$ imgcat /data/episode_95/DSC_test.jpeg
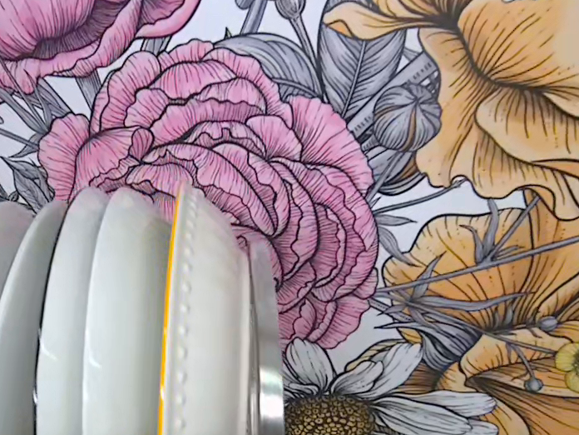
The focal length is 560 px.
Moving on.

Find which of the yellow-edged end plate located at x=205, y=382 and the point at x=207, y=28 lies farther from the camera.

the point at x=207, y=28

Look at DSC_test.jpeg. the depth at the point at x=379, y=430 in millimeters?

608 mm

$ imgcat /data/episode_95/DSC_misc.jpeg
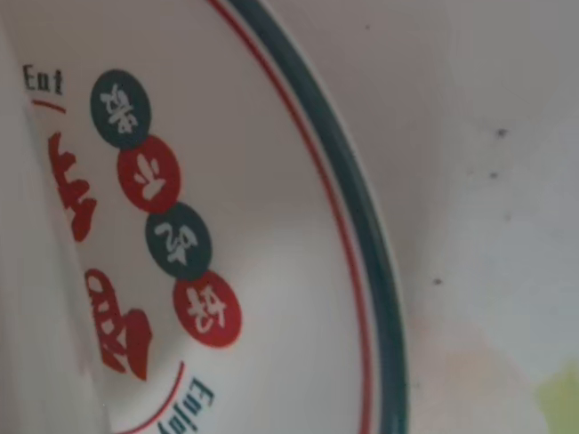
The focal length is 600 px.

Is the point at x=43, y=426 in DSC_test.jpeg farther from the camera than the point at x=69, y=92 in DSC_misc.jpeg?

yep

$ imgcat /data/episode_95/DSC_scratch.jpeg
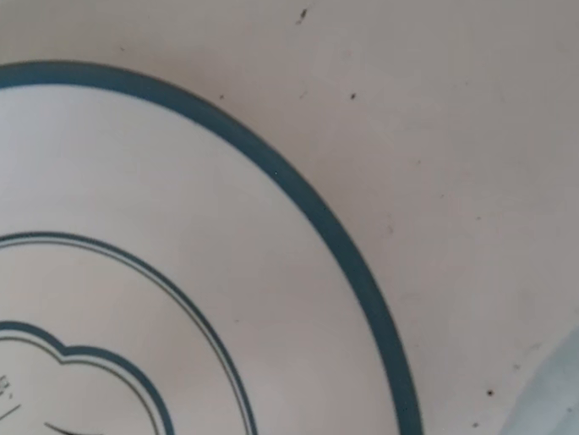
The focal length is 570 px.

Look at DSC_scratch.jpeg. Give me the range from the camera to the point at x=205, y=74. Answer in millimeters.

173 mm

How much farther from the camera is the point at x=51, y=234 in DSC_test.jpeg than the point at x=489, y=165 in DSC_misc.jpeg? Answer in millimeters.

119 mm

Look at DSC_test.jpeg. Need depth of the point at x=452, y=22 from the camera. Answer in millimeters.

461 mm

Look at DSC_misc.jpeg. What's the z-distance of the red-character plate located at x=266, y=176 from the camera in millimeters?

127 mm

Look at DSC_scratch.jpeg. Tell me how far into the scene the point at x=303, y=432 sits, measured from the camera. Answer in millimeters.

140 mm

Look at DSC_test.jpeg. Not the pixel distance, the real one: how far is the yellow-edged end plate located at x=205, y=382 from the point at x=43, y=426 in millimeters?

66 mm

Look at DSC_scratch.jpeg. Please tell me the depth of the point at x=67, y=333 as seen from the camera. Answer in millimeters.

150 mm

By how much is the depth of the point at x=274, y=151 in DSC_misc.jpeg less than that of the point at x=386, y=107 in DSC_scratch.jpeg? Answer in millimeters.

41 mm

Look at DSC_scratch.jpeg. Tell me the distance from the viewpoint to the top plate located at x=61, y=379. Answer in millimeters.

148 mm

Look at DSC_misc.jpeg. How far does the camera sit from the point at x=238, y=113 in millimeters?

124 mm

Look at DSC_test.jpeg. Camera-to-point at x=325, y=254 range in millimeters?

540 mm

